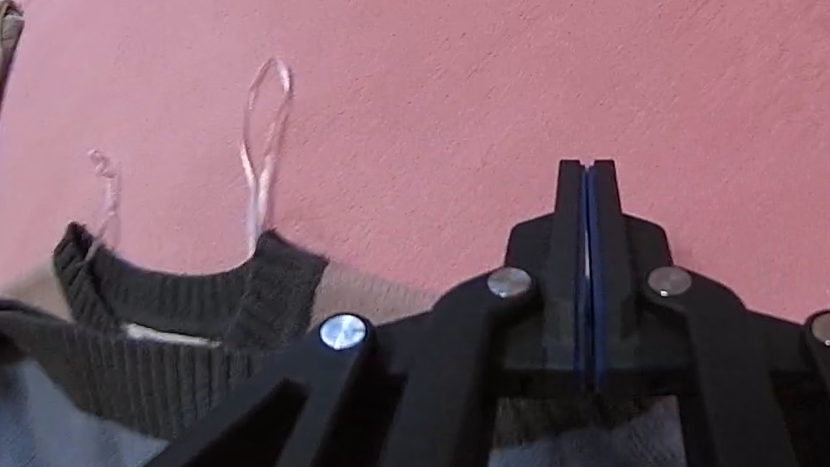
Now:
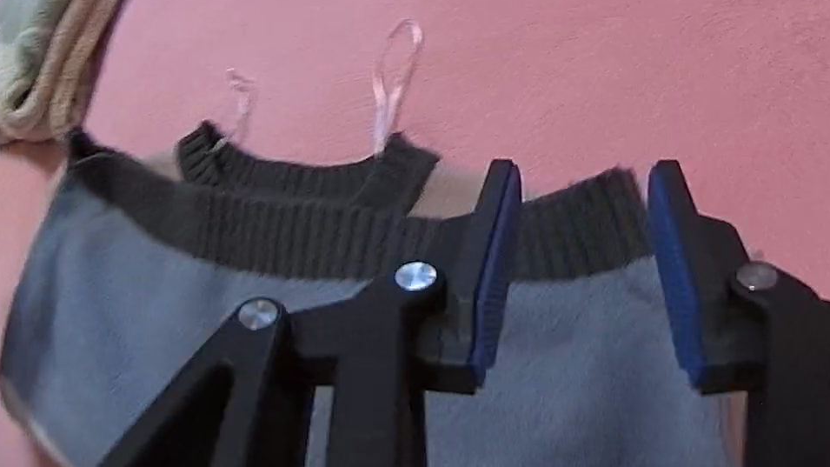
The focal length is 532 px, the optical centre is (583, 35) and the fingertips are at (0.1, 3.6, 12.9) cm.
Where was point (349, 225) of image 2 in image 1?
[223, 375]
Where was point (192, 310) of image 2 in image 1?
out of view
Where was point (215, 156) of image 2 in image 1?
[90, 268]
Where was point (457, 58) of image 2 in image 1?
[347, 104]
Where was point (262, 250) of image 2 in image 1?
[137, 403]
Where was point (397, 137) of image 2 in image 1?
[270, 236]
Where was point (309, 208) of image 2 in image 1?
[176, 350]
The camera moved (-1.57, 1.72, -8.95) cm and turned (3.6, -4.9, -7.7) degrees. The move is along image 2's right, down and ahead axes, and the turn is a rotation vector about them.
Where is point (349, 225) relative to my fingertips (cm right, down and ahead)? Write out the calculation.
Same point in image 1: (223, 375)
Lens distortion: too large to triangulate
Estimated depth ≈ 22.1 cm
Right of the camera ≈ -11.0 cm
Down from the camera ≈ 8.9 cm
From the fingertips = (right, down, depth) - fingertips = (-11.0, 8.9, 22.1) - (0.1, 3.6, 12.9) = (-11.1, 5.3, 9.2) cm
Between the fingers? no
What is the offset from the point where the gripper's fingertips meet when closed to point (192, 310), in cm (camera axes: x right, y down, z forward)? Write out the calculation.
Same point in image 1: out of view, so can't triangulate
Estimated depth ≈ 19.2 cm
Right of the camera ≈ -20.3 cm
Down from the camera ≈ 14.3 cm
From the fingertips = (right, down, depth) - fingertips = (-20.3, 14.3, 19.2) - (0.1, 3.6, 12.9) = (-20.4, 10.7, 6.3) cm
Between the fingers? no
